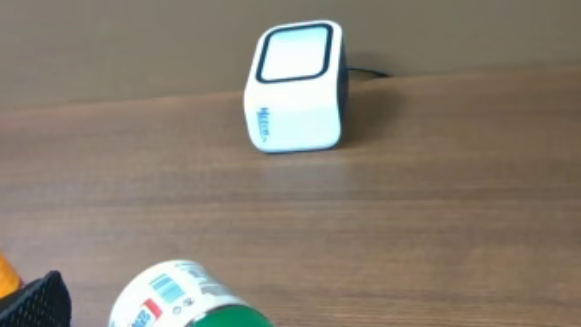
**How much farther forward along the tool axis is the small white box at pixel <299, 89> than the fingertips? Roughly is fine.**
About 39cm.

